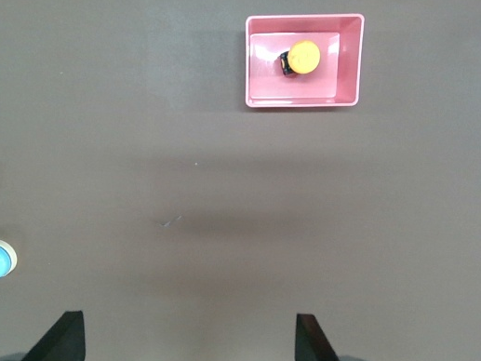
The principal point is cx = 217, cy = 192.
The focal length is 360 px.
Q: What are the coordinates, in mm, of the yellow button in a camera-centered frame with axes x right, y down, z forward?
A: (106, -168, 434)
